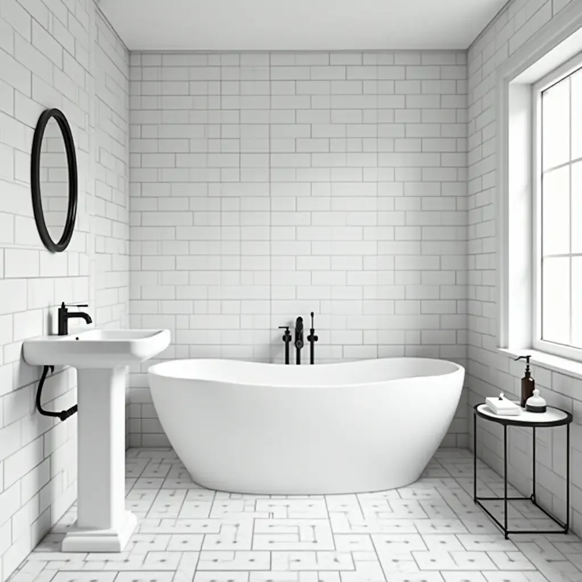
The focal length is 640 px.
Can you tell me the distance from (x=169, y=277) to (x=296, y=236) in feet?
3.37

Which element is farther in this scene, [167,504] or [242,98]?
[242,98]

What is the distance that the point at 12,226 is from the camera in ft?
9.25

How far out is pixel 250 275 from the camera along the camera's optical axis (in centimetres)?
488

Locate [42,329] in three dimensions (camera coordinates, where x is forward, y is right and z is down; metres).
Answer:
(3.16, -1.24, 0.19)

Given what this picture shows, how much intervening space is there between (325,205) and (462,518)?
2453 mm

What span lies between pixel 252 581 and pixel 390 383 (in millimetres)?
1368

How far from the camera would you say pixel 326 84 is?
4867 mm

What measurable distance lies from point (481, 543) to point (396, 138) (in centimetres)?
298

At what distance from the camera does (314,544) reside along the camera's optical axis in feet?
10.2

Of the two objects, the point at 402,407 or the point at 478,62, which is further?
the point at 478,62

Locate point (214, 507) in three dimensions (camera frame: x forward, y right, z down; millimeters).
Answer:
(3602, -432, 1223)

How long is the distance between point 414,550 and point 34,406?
1.94 m

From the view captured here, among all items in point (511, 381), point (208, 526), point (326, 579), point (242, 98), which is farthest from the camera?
point (242, 98)

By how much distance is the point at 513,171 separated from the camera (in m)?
4.09

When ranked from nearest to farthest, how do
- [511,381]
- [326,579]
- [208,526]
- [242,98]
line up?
[326,579], [208,526], [511,381], [242,98]

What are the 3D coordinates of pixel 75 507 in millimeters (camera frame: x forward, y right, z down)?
(3668, -1239, 1249)

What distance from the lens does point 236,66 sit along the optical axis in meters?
4.86

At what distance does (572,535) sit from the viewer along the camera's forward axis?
3193mm

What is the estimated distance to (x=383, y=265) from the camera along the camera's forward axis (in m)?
4.89

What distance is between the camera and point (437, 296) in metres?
4.90

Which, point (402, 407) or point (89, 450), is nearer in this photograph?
point (89, 450)

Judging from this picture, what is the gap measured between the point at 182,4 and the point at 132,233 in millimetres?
1693
